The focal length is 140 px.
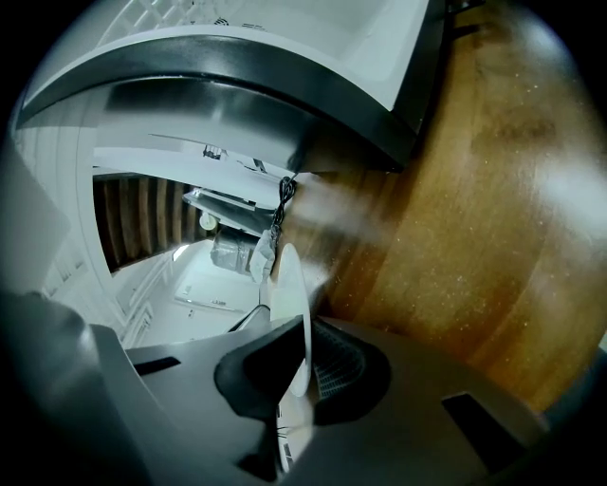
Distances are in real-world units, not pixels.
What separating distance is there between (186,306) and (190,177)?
11.784 feet

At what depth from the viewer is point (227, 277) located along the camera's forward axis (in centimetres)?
427.9

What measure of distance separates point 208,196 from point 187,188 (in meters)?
1.981

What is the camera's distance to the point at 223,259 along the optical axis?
2.296m

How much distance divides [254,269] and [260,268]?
34mm

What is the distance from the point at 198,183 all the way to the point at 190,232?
7.793 ft

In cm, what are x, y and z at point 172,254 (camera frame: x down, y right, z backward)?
(25.2, -359.2, -317.1)

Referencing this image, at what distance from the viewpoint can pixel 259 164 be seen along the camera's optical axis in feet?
4.366

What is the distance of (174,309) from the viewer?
8.856ft

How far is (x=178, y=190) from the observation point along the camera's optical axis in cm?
207.0

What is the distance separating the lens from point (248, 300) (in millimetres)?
3992

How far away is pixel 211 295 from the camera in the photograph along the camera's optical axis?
3.547 metres

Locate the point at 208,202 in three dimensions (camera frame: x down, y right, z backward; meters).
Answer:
(-0.344, -0.752, -1.006)

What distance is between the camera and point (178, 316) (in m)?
2.655

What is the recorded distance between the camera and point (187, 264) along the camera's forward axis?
3904 millimetres

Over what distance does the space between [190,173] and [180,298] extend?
3710 millimetres

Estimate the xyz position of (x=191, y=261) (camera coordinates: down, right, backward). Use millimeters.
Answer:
(522, -3682, -4063)
